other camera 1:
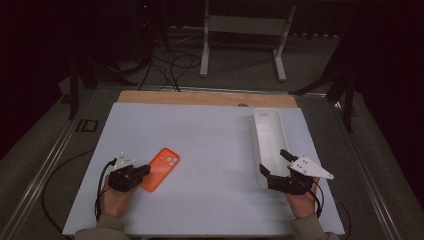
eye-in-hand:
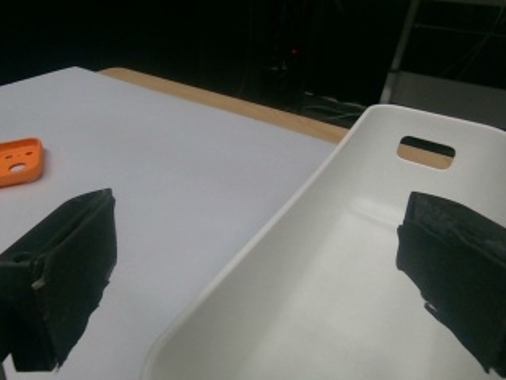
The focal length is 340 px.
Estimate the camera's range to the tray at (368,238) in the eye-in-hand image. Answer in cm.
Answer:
29.2 cm
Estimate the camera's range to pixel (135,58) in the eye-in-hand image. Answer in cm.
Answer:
153.0 cm
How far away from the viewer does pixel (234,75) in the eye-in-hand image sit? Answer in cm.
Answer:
159.8 cm
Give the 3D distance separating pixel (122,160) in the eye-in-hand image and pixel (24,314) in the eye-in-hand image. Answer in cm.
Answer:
32.7 cm
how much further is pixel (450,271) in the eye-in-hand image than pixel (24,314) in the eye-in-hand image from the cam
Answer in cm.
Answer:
2.1 cm
